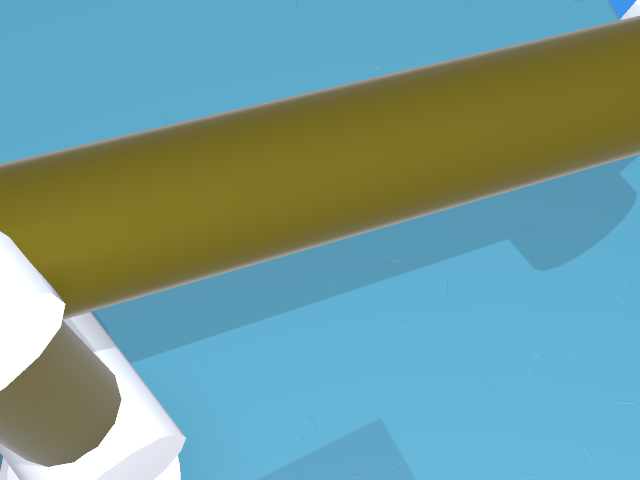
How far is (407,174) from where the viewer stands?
0.518 m

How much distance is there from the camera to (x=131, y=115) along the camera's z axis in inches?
33.98

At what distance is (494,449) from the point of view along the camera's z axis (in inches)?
31.62

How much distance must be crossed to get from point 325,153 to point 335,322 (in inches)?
12.96

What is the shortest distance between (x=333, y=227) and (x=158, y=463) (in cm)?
19.7

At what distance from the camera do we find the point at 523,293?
2.744 ft

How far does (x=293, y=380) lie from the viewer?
811 millimetres

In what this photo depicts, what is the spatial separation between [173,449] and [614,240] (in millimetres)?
294

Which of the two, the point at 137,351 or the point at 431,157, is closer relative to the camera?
the point at 431,157

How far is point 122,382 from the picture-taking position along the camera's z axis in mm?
650

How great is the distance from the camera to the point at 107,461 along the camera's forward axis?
2.062 feet

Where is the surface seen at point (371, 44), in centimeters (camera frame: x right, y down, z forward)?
(2.8, -10.6, 88.8)

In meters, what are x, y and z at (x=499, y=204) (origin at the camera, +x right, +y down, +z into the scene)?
(0.094, -0.019, 0.855)

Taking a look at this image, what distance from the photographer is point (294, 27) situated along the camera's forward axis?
890 mm

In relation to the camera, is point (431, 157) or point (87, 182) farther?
point (431, 157)

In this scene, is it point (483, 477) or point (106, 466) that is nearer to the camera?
point (106, 466)

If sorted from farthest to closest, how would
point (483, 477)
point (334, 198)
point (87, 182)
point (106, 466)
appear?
point (483, 477) → point (106, 466) → point (334, 198) → point (87, 182)

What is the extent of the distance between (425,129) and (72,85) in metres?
0.387

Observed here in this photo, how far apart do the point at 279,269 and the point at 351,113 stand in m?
0.327

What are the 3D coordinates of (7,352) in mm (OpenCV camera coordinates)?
(-88, 32, 460)

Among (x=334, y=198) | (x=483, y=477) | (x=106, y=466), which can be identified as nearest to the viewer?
(x=334, y=198)

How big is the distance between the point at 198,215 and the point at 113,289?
3.3cm

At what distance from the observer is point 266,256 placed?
507 mm
